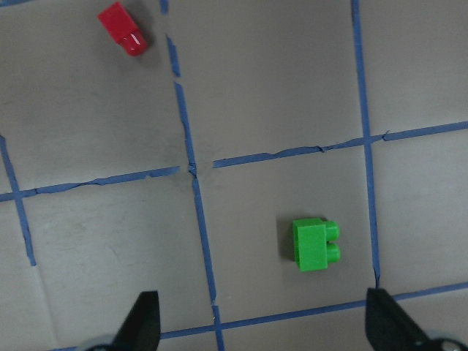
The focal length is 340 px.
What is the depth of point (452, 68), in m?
0.447
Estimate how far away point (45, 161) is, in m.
0.449
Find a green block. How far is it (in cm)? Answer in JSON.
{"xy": [314, 233], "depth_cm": 44.8}
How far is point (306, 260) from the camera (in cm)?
45.3
